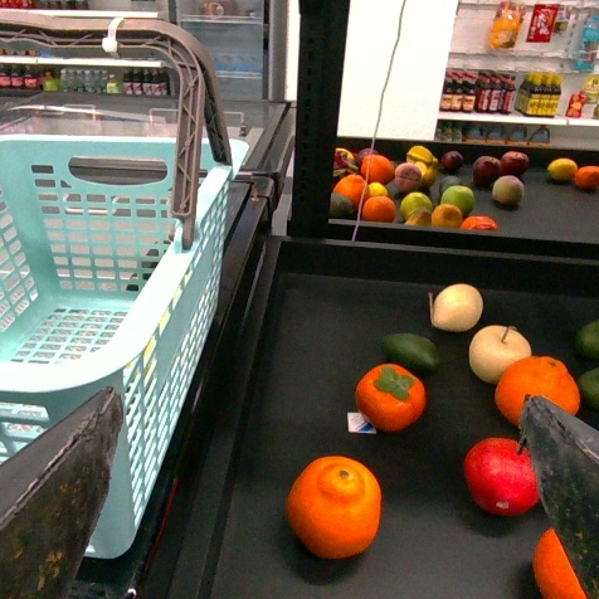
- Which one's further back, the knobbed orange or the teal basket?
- The teal basket
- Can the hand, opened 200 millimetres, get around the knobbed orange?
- Yes
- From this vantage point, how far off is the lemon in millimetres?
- 1281 millimetres
